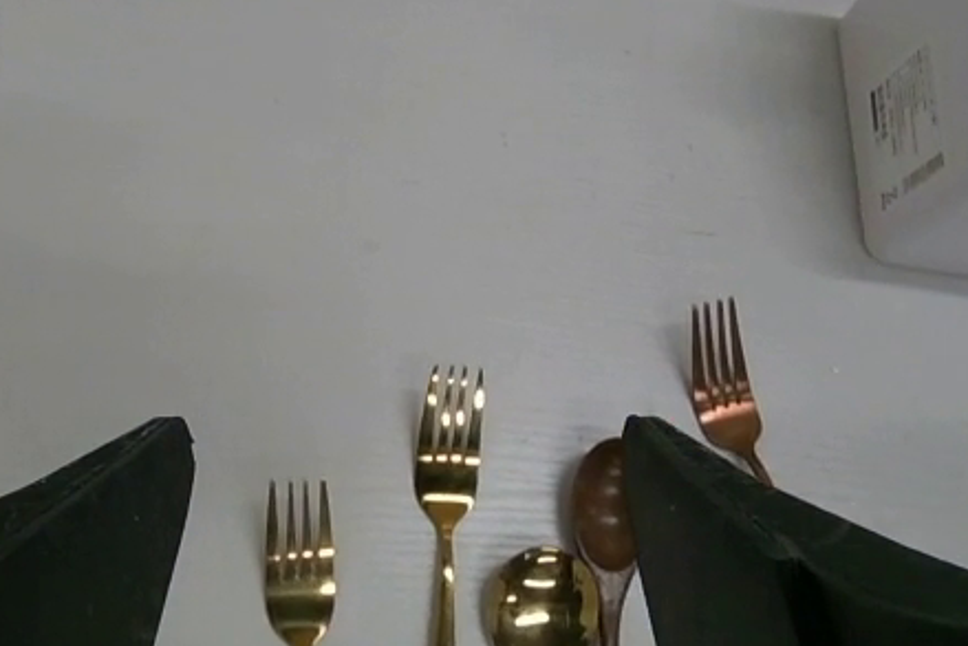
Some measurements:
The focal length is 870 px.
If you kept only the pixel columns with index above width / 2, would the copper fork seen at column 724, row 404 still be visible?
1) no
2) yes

2

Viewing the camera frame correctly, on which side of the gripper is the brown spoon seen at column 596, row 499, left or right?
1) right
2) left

1

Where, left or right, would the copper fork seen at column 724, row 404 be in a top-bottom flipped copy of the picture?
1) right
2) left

1

